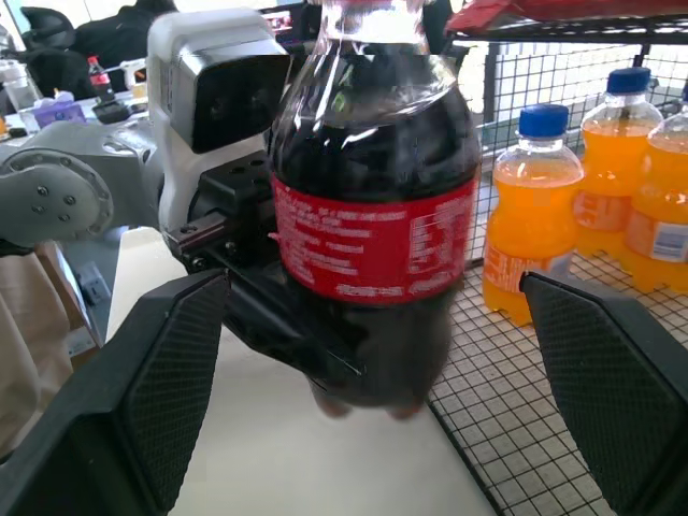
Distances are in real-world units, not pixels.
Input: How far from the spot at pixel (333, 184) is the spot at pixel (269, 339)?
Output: About 5.5 cm apart.
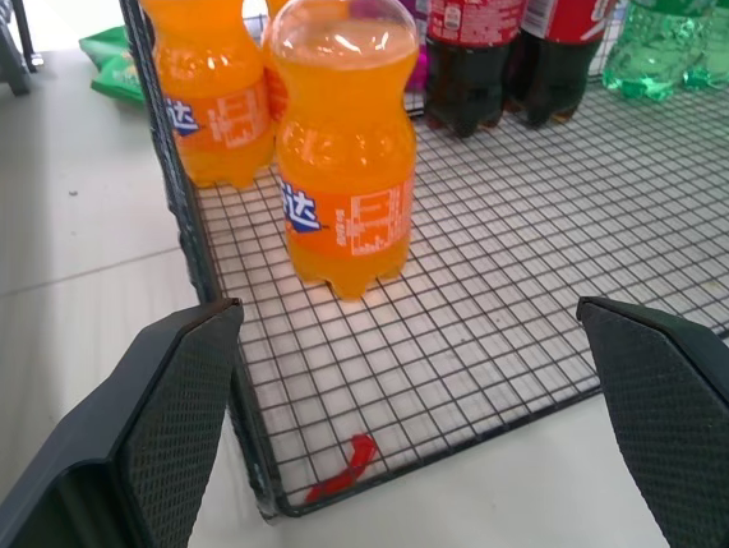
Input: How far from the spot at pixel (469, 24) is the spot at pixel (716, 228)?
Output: About 19.6 cm apart.
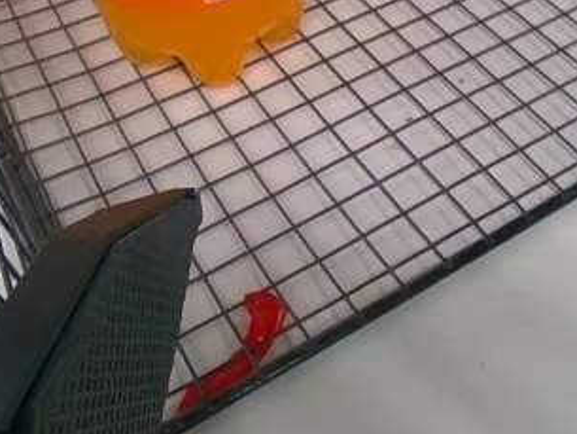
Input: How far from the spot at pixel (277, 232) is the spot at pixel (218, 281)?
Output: About 2.0 cm apart.
